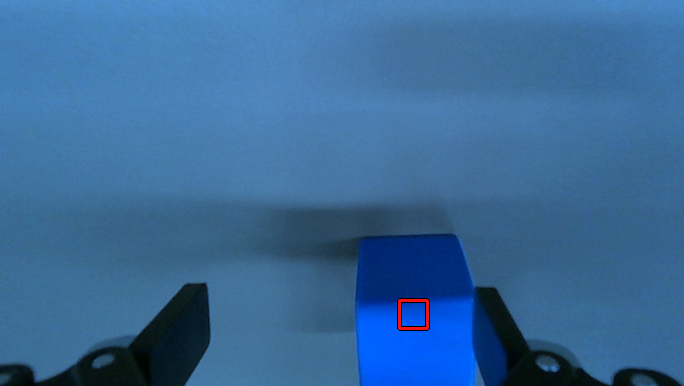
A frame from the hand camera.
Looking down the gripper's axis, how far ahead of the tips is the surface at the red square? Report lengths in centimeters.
Roughly 1.0 centimeters ahead of the tips.

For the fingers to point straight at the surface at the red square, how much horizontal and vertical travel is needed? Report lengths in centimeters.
Needs 2.6 centimeters right and 1.2 centimeters down to point at the surface at the red square.

